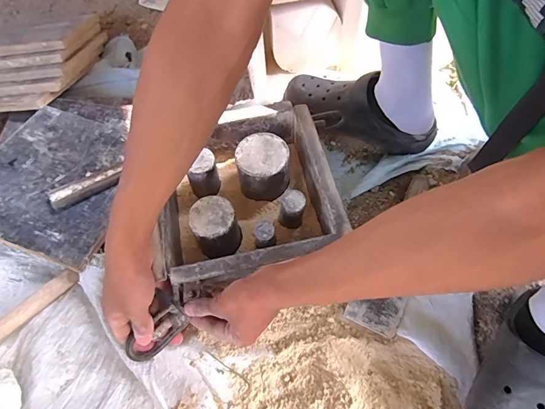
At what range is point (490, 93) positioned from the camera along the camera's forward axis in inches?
14.63

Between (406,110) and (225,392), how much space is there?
18.86 inches

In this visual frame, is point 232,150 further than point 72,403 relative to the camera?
Yes

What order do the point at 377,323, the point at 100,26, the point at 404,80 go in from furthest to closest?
the point at 100,26, the point at 404,80, the point at 377,323

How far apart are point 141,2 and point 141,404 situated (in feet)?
3.156

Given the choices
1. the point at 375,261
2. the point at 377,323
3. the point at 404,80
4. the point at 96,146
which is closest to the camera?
the point at 375,261

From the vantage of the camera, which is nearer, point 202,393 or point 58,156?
point 202,393

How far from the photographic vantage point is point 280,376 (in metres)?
0.454

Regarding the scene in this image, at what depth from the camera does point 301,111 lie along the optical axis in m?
0.529

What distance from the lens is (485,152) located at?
391 mm

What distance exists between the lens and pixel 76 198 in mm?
528

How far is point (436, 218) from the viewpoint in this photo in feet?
0.825

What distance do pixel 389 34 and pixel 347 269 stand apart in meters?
0.352

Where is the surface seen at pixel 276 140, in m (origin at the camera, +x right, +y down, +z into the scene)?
(0.006, -0.090, 0.501)

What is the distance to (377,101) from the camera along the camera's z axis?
574 millimetres

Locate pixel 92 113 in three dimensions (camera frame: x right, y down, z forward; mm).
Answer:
(-334, -169, 665)

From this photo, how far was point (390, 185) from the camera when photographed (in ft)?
2.002

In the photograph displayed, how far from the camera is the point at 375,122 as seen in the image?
0.594 m

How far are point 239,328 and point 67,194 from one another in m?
0.332

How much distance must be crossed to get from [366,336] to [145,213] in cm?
32.1

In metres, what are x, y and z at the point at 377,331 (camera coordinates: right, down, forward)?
(0.136, 0.165, 0.464)

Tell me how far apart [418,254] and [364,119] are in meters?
0.400

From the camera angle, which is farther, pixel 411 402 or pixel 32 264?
pixel 32 264
